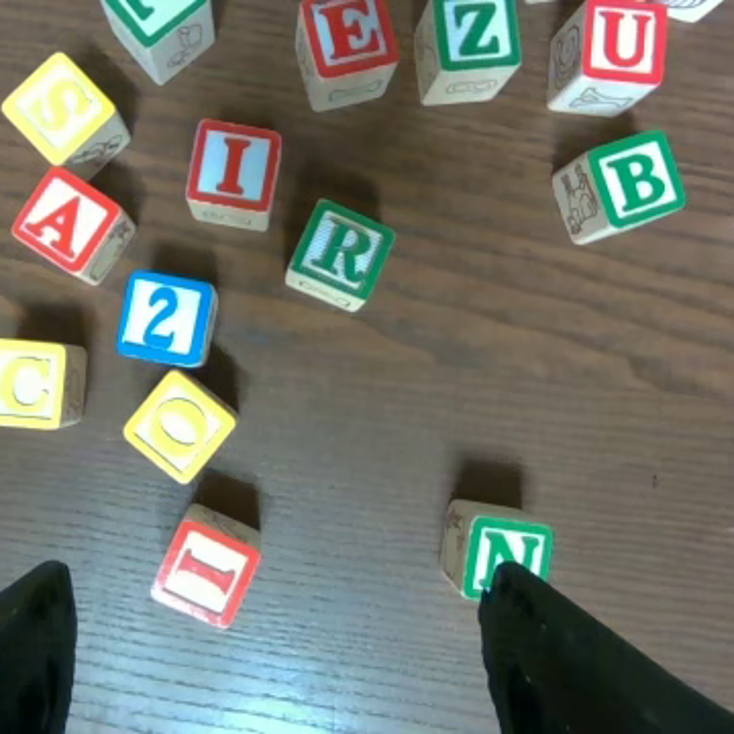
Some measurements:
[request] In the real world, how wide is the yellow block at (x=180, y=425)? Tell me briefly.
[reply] The yellow block at (x=180, y=425): about 0.029 metres.
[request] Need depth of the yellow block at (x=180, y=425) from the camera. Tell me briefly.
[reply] It's about 0.231 metres away.
